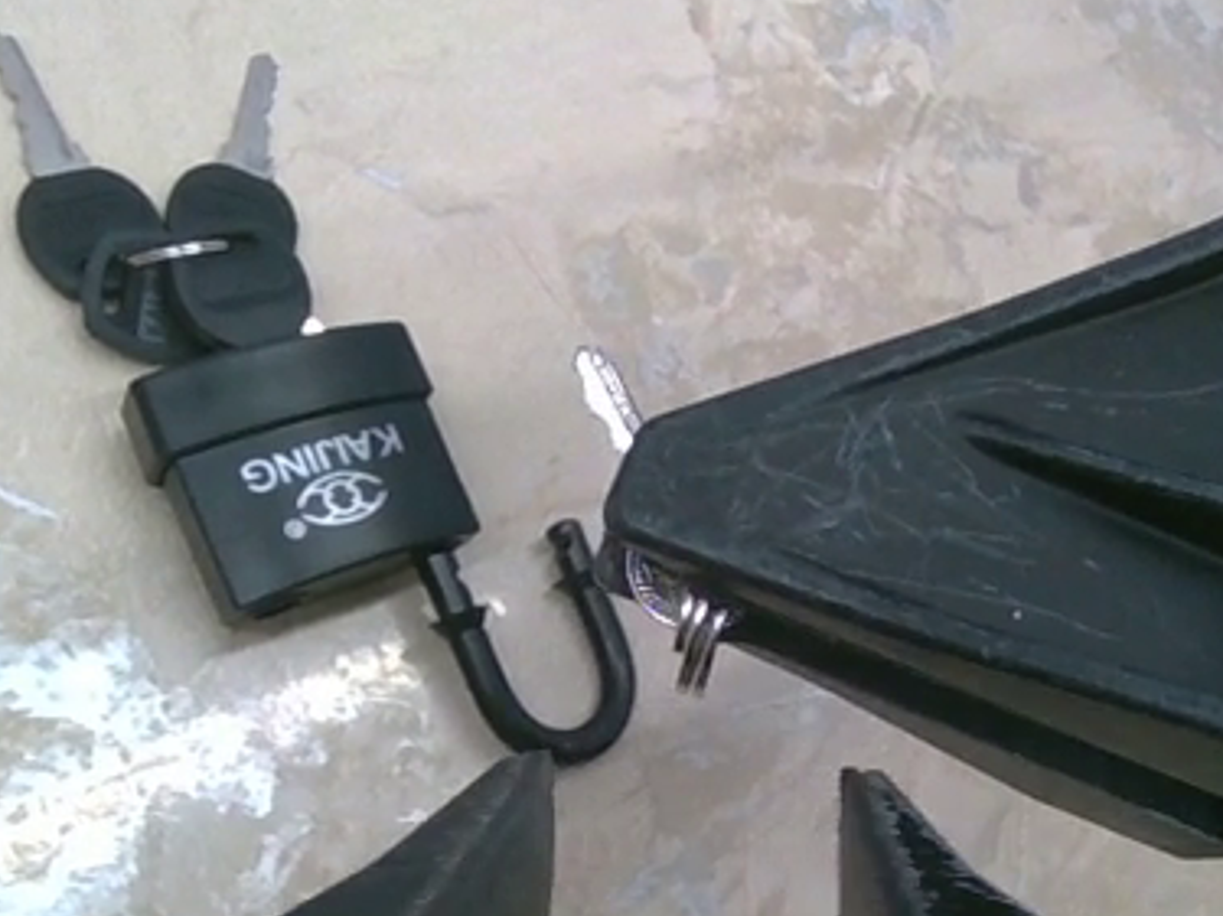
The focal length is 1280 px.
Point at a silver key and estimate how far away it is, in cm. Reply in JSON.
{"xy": [47, 148], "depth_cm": 26.2}
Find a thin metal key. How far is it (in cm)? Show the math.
Location: (242, 295)
Edges: (168, 215), (284, 197)
Apparent size = √((284 - 168)² + (215 - 197)²) = 117 px
Real size ≈ 2.5 cm
Depth = focal length · real size / apparent size = 1280 · 2.5 / 117 = 27.4 cm
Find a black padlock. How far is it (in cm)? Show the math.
Location: (295, 454)
Edges: (212, 357), (569, 760)
Apparent size = √((569 - 212)² + (760 - 357)²) = 538 px
Real size ≈ 10.7 cm
Depth = focal length · real size / apparent size = 1280 · 10.7 / 538 = 25.5 cm
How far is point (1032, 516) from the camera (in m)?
0.126
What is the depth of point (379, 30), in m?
0.314
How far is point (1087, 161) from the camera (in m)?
0.447
